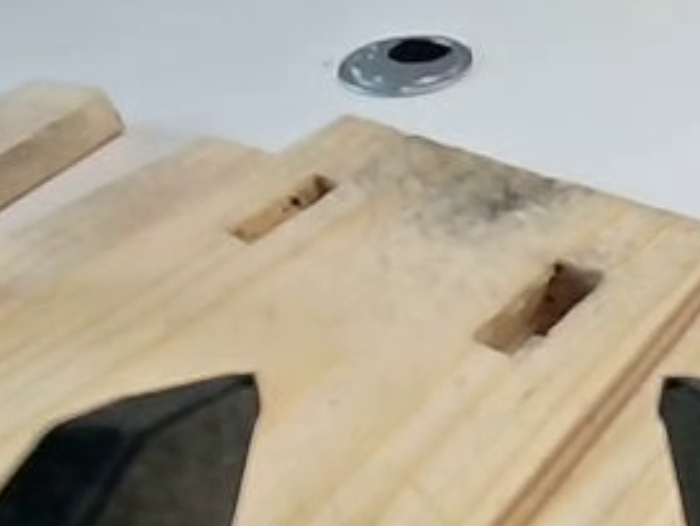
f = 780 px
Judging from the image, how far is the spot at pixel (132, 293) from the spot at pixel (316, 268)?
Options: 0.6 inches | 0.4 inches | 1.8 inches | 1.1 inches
1.8 inches
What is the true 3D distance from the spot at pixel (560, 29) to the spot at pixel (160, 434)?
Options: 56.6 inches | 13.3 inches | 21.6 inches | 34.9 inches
13.3 inches
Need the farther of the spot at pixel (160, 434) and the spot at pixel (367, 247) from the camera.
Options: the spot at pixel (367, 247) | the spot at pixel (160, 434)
the spot at pixel (367, 247)
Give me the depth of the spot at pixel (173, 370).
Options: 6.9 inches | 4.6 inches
6.9 inches
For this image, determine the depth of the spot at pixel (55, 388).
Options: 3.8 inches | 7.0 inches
7.0 inches
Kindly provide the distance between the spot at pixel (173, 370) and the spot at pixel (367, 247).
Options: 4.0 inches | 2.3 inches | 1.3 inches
2.3 inches
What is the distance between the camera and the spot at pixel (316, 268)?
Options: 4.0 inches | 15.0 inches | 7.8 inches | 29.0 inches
7.8 inches
